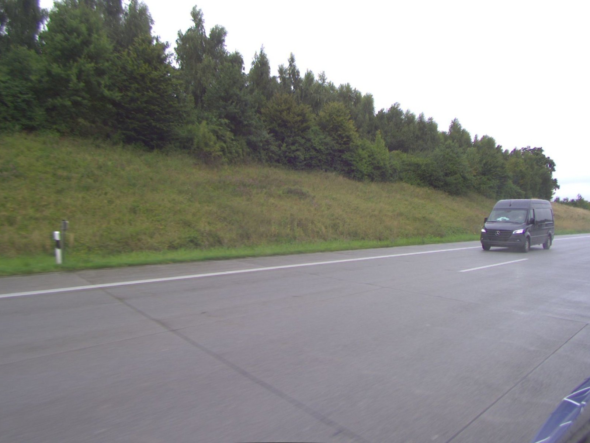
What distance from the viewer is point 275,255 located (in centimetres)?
1463

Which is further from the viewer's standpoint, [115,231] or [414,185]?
[414,185]

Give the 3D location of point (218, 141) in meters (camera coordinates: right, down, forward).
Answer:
(-6.02, -6.10, 28.58)

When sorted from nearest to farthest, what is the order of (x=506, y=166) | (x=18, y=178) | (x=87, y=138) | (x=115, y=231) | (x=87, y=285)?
(x=87, y=285)
(x=115, y=231)
(x=18, y=178)
(x=87, y=138)
(x=506, y=166)

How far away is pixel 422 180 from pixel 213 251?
3929 centimetres

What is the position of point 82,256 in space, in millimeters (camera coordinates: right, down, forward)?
(-6311, 982, 10640)

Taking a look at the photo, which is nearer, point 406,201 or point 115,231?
point 115,231

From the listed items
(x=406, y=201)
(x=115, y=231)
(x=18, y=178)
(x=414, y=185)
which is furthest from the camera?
(x=414, y=185)

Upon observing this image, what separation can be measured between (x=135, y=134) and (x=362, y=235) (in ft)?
55.1

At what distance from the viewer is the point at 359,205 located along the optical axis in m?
29.7

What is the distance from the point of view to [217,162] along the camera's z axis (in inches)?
1086

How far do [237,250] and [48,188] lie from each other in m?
9.30

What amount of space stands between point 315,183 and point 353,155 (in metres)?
9.81

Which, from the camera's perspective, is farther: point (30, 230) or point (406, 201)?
point (406, 201)

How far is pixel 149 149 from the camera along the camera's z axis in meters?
25.7

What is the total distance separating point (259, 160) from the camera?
32274mm

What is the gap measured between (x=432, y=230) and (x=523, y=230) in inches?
497

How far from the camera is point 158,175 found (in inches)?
860

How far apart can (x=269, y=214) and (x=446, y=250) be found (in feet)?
32.0

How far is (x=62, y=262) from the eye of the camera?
10.3 meters

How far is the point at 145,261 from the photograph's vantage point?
1123 cm

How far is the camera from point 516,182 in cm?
6680

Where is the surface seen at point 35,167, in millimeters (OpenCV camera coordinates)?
(-12703, -2554, 17404)
